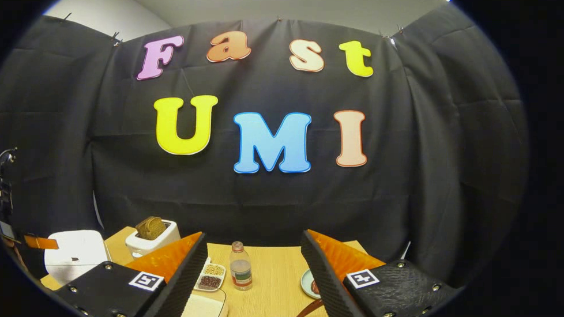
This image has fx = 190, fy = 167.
### The point at (364, 206) is how far from the camera? Answer in mm.
858

### The point at (215, 25) is how far from the camera? Answer in mm.
793

### How far does the camera sit from the point at (117, 69)? Answer in mm.
581

### Roughly how far is the point at (215, 25) from the point at (382, 142) in the actual scene? Answer in mm.
1216

### How far from the camera would you say the point at (110, 222) is? Answer in mm.
645

